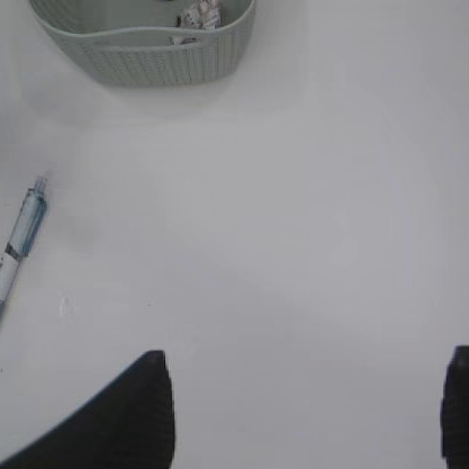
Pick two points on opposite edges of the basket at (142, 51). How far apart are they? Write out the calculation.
Actual size ~ 12.8 cm
Opposite edges: (55, 43), (246, 43)
Size in the image = 246 - 55 = 191 px
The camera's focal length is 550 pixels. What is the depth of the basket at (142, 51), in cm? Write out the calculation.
Distance from the camera = focal length * actual size / size in the image = 550 * 12.8 / 191 = 36.9 cm
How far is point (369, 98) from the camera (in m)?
0.47
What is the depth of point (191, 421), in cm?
40.1
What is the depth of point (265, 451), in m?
0.40
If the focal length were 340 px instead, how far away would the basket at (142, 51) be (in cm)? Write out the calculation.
Distance from the camera = focal length * actual size / size in the image = 340 * 12.8 / 191 = 22.8 cm
